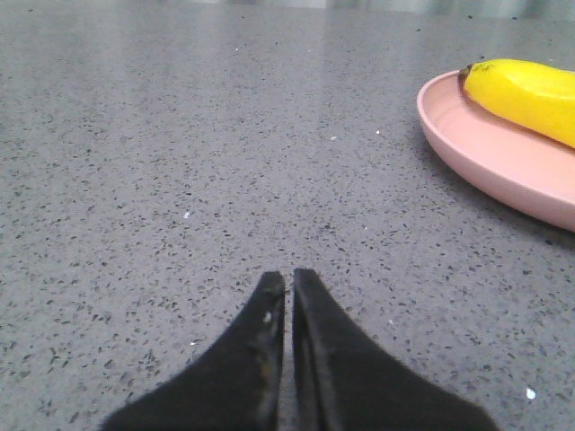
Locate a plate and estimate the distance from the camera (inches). (485, 153), 10.9 inches
